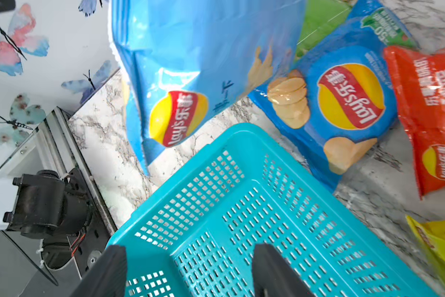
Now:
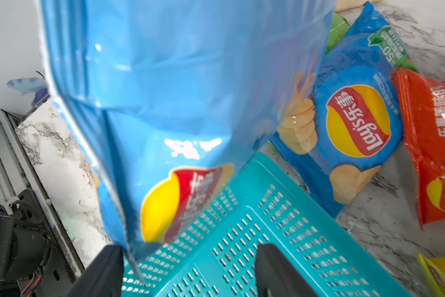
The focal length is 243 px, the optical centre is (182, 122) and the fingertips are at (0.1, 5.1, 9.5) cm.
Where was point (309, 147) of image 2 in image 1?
[303, 121]
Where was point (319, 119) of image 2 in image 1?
[310, 96]
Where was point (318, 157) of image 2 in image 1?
[311, 130]
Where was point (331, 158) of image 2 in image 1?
[324, 131]
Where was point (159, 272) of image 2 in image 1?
[174, 231]
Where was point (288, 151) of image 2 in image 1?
[286, 126]
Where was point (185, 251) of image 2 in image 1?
[197, 215]
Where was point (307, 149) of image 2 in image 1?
[301, 123]
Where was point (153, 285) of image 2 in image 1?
[171, 243]
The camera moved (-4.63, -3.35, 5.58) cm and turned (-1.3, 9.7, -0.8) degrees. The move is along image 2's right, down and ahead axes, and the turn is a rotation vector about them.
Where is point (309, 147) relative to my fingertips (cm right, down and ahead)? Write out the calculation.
Same point in image 1: (303, 121)
Lens distortion: small
Without the rotation = (303, 121) rotated by (1.3, -9.7, 0.8) degrees = (255, 117)
Disparity in x = 255 - 309 = -54 px
Pixels from centre = 255 - 182 = 73 px
Depth = (focal length × move right - pixels from centre × move ahead) / disparity = (243 × (-4.63) - 73 × 5.58) / (-54) = (-1125.09 - 407.34) / (-54) = -1532.43 / (-54) = 28.4 cm
Right of the camera ≈ 14.8 cm
Down from the camera ≈ 2.7 cm
From the fingertips = (right, down, depth) - fingertips = (14.8, 2.7, 28.4) - (0.1, 5.1, 9.5) = (14.7, -2.4, 18.9) cm
Between the fingers? no
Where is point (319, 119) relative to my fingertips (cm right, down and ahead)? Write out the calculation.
Same point in image 1: (310, 96)
Lens distortion: small
Without the rotation = (310, 96) rotated by (1.3, -9.7, 0.8) degrees = (262, 94)
Disparity in x = 262 - 319 = -57 px
Pixels from centre = 262 - 182 = 80 px
Depth = (focal length × move right - pixels from centre × move ahead) / disparity = (243 × (-4.63) - 80 × 5.58) / (-57) = (-1125.09 - 446.4) / (-57) = -1571.49 / (-57) = 27.6 cm
Right of the camera = (x - centre x) × depth / focal length = (319 - 182) × 27.6 / 243 = 15.6 cm
Down from the camera = (y - centre y) × depth / focal length = (119 - 122) × 27.6 / 243 = -0.3 cm
From the fingertips = (right, down, depth) - fingertips = (15.6, -0.3, 27.6) - (0.1, 5.1, 9.5) = (15.5, -5.4, 18.1) cm
Between the fingers? no
